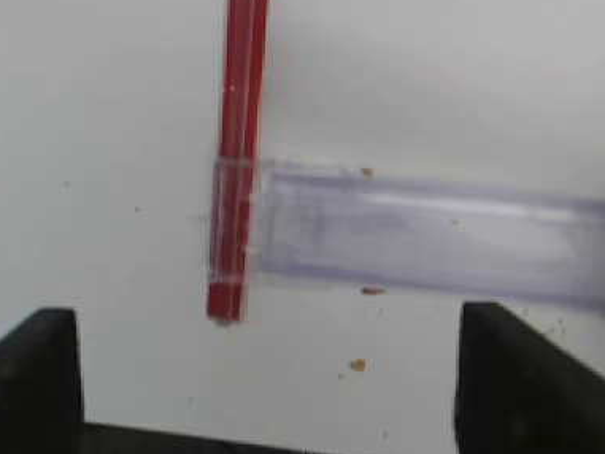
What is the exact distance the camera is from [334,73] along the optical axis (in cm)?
21.2

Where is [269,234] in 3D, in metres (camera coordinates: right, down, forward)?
(-0.010, 0.002, 0.233)

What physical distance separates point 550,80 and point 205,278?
0.377ft

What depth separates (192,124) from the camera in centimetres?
22.0

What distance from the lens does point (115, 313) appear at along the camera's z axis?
0.247 m

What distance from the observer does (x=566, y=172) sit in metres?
0.220

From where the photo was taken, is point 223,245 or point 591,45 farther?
point 223,245

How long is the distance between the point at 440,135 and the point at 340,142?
0.091 feet

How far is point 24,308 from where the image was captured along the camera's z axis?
24.9 cm

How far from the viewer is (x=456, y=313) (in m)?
0.240

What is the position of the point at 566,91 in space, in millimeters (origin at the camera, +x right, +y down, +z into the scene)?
(70, -36, 211)

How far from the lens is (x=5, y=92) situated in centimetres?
22.0

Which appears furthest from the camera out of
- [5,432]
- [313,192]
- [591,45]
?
[313,192]

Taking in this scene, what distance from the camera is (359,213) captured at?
0.229 m

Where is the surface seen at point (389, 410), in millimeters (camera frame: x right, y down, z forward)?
(28, 59, 256)

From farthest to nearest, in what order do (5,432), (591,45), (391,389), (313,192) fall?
(391,389) → (313,192) → (591,45) → (5,432)

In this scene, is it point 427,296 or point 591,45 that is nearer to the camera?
point 591,45

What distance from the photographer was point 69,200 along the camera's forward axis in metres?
0.233

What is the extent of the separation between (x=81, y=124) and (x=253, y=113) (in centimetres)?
5.1

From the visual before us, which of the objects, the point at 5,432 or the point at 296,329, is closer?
the point at 5,432

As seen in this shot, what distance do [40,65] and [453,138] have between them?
0.388ft

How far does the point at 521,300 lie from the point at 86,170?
135mm
